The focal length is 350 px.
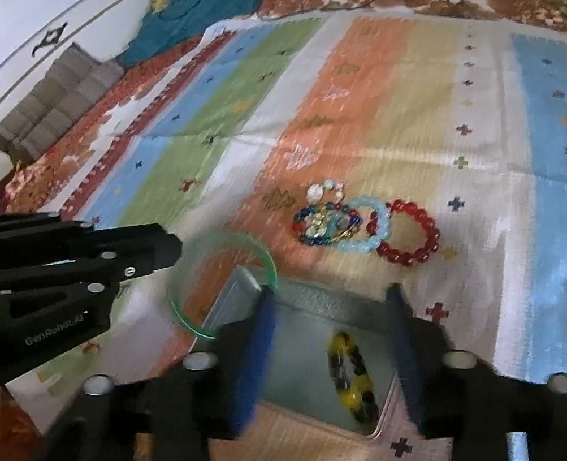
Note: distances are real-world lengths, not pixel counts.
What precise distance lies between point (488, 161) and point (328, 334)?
250 mm

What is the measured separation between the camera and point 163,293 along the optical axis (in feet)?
1.148

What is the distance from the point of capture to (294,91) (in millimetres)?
503

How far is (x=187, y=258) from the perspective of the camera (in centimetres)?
36.8

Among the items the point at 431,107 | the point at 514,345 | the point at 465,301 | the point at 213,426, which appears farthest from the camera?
the point at 431,107

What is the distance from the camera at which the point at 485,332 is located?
0.233 meters

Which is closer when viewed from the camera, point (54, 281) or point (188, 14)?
point (54, 281)

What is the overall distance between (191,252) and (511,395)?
34.7 centimetres

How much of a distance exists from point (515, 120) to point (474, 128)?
6.3 cm

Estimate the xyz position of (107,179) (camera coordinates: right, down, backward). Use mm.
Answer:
(-297, -81, -524)

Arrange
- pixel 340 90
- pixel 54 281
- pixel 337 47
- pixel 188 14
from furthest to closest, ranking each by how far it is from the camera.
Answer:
pixel 188 14, pixel 337 47, pixel 340 90, pixel 54 281

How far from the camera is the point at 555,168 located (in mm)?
293

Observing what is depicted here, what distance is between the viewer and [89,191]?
0.519m

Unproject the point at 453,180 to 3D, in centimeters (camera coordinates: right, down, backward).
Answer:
(17.5, -5.1, -32.7)

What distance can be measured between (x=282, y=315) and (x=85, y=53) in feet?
3.211

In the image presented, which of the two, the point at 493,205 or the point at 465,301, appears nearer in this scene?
the point at 465,301

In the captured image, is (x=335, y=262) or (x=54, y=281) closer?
(x=54, y=281)

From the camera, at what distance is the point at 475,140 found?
347 millimetres

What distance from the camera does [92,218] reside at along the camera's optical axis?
471 mm

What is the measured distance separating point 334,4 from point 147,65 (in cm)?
49.4

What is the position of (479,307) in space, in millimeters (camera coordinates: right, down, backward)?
(158, 66, -247)

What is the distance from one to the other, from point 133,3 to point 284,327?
1189mm

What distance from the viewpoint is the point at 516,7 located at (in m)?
0.505
